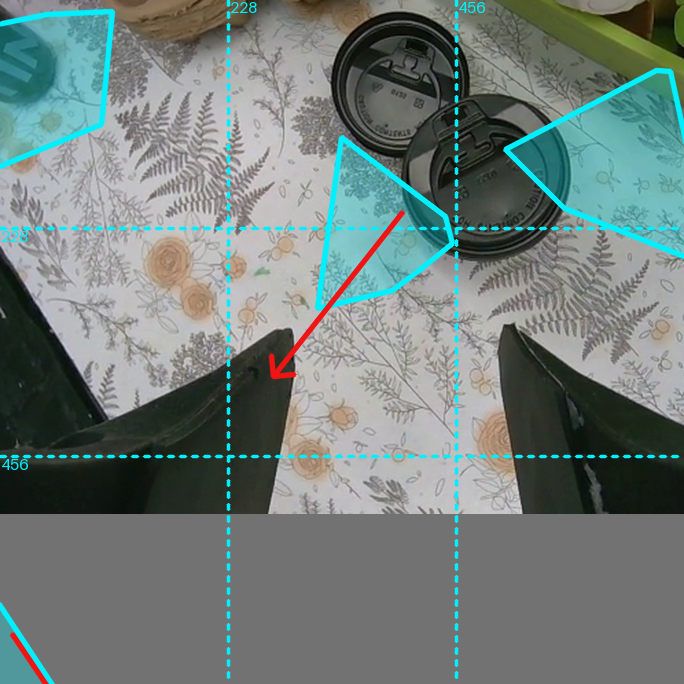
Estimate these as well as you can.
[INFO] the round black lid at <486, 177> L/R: right
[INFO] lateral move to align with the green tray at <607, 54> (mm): 129 to the right
